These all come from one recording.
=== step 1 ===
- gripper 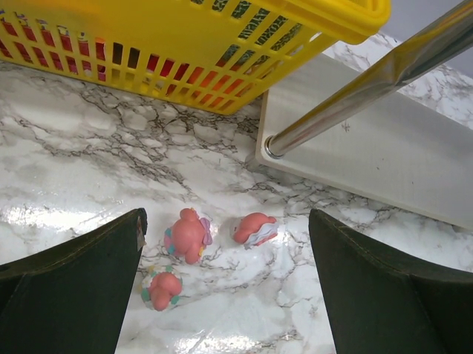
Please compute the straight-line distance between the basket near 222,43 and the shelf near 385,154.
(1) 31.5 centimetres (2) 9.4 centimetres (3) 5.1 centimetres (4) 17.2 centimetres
(1)
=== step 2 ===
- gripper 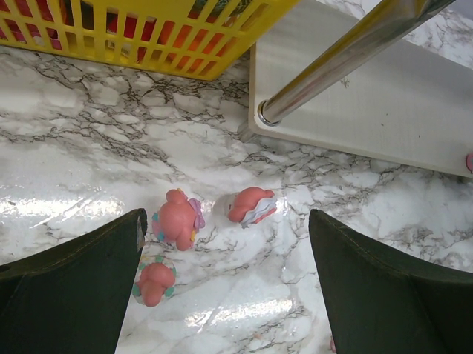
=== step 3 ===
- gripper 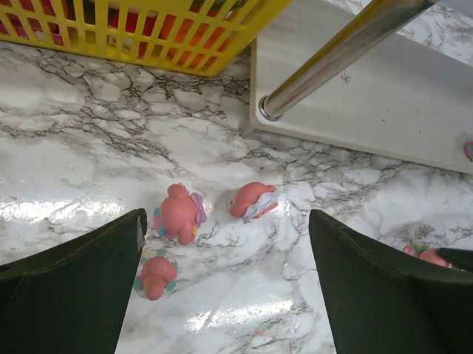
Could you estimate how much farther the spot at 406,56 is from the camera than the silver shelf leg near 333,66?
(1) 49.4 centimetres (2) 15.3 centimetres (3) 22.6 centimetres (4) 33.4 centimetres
(3)
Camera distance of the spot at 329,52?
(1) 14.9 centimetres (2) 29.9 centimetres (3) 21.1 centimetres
(3)
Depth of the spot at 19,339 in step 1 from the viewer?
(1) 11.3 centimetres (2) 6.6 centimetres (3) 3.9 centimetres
(2)
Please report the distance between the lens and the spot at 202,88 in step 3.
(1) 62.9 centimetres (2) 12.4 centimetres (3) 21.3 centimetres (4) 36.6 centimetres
(4)
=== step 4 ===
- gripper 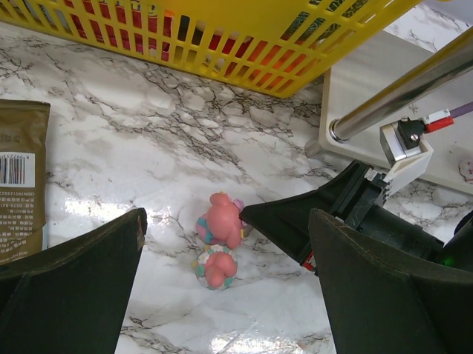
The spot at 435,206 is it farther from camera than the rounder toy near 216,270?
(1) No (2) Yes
(2)
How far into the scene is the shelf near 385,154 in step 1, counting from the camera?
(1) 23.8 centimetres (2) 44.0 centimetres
(2)
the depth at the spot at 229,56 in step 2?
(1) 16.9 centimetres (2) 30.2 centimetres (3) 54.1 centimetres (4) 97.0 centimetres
(2)
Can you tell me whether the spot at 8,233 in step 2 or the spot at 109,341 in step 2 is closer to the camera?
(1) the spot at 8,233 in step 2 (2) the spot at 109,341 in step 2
(2)
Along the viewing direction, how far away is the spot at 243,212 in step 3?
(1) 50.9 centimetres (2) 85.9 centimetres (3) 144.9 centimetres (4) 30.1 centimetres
(4)
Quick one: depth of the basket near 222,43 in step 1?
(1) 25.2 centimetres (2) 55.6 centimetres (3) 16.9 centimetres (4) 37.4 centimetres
(1)
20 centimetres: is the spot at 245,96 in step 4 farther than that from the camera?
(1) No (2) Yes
(2)
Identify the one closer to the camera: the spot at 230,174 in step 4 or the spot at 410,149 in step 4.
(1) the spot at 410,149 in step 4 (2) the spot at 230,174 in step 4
(1)
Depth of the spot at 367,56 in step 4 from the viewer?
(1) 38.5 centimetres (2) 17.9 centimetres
(1)
